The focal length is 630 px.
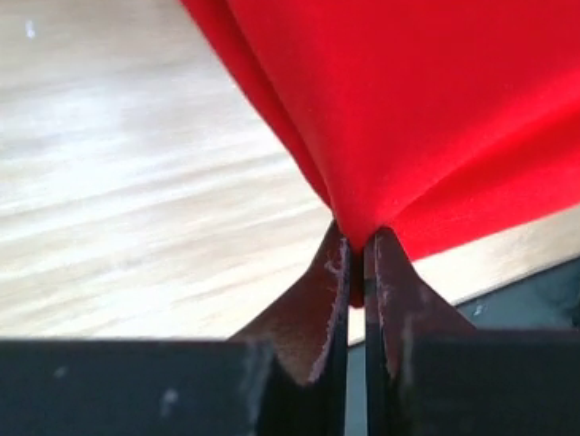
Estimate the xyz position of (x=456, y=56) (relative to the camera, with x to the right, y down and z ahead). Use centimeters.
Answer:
(5.4, -5.2, 19.2)

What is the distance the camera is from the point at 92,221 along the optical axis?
273 millimetres

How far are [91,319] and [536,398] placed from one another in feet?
0.923

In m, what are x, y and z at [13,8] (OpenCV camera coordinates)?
(-0.096, -0.073, 0.226)

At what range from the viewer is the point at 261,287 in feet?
1.052

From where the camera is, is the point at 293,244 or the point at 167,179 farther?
the point at 293,244

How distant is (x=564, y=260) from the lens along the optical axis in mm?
411

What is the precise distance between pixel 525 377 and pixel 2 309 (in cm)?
27.6

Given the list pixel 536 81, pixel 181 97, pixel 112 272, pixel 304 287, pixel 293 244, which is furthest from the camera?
pixel 293 244

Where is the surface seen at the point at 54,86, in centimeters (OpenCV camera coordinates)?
(-8.7, -4.9, 24.3)

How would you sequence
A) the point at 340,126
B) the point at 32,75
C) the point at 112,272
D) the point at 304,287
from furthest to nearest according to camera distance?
the point at 112,272 → the point at 32,75 → the point at 340,126 → the point at 304,287

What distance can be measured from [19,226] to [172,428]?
24.9cm

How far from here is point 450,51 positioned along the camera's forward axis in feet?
0.635

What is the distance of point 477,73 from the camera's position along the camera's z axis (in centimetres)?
19.0

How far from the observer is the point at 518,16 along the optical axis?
20.0cm

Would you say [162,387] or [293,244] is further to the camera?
[293,244]

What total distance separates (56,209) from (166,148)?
4.9cm

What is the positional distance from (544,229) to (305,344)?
34.9cm

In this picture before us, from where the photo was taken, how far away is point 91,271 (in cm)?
28.2

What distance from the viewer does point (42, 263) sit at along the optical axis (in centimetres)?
27.2

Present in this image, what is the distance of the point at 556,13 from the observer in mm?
200

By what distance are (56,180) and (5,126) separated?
2.8 cm

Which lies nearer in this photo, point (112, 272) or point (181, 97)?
point (181, 97)
